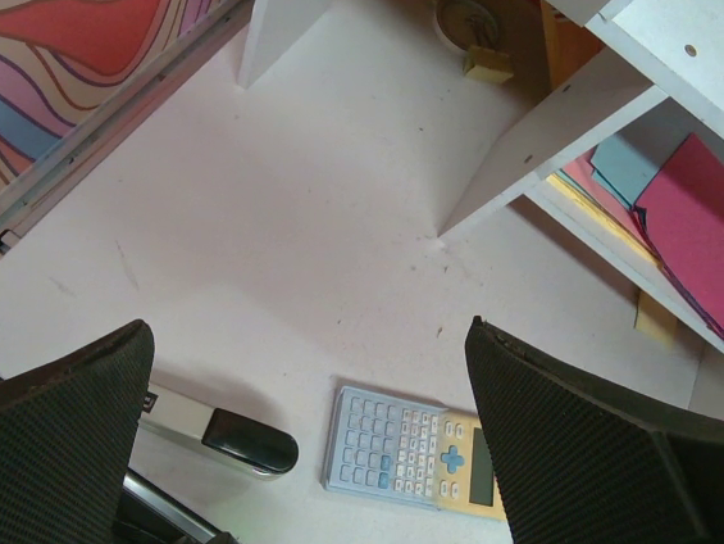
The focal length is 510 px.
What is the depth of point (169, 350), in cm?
39.0
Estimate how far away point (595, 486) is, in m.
0.081
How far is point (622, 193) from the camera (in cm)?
39.4
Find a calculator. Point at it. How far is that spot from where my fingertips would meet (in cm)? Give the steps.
Where the fingertips would meet: at (308, 330), depth ≈ 14.9 cm
Calculator: at (397, 449), depth ≈ 40.0 cm
Forward = object depth - fingertip depth = 40.0 - 14.9 = 25.1 cm
Right of the fingertips ≈ 6.8 cm
Down from the fingertips ≈ 12.5 cm
Straight-line distance = √(forward² + right² + down²) = √(25.1² + 6.8² + 12.5²) = 28.9 cm
